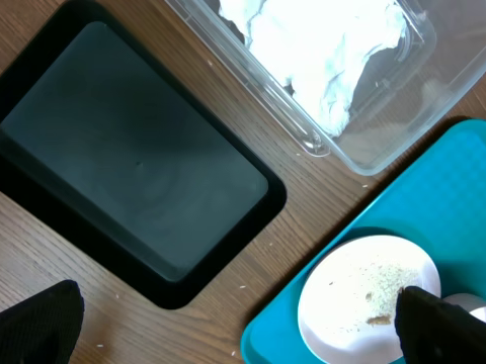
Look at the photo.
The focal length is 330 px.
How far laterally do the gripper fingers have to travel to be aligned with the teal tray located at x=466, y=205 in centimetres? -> 28.5 cm to the right
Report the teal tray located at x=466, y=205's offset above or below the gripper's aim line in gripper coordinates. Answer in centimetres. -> 13.6 cm down
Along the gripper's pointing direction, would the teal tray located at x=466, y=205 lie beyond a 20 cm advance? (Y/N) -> Y
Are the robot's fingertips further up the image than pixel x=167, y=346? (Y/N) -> Y
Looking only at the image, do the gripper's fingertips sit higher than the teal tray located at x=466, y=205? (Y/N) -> N
